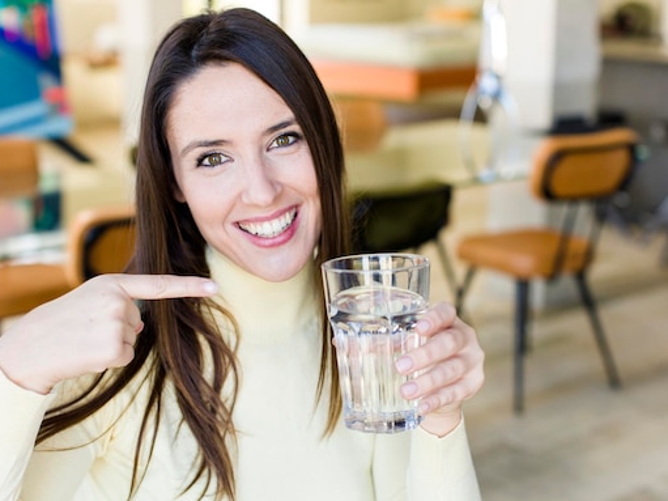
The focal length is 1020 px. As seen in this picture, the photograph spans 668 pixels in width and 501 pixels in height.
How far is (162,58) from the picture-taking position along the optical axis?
1.16 meters

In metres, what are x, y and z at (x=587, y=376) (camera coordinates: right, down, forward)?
(0.95, 0.47, 3.83)

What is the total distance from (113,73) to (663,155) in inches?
212

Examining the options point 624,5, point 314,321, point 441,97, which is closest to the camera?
point 314,321

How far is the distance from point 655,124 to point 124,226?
12.9 feet

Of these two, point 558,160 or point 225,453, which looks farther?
point 558,160

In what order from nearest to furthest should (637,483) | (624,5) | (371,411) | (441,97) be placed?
(371,411) → (637,483) → (624,5) → (441,97)

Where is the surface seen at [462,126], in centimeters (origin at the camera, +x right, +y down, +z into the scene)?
(55, -53, 440)

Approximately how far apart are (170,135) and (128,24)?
3640 mm

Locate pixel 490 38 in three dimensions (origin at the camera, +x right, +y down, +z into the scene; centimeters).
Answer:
(67, -90, 436)

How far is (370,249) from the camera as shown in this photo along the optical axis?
3.08 m

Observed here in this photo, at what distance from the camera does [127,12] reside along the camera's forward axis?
4.60 meters

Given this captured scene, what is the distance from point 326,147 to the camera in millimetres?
1171

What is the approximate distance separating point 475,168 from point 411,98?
14.2ft

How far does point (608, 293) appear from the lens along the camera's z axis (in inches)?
190

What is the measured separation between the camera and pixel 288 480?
3.88ft

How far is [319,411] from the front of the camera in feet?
4.00

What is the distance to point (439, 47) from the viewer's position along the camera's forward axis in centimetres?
791

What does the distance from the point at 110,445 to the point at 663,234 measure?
528 centimetres

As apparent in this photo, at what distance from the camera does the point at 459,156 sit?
12.6 feet

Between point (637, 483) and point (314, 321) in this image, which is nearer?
point (314, 321)

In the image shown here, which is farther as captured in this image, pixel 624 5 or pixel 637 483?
pixel 624 5

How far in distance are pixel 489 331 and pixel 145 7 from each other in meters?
2.05
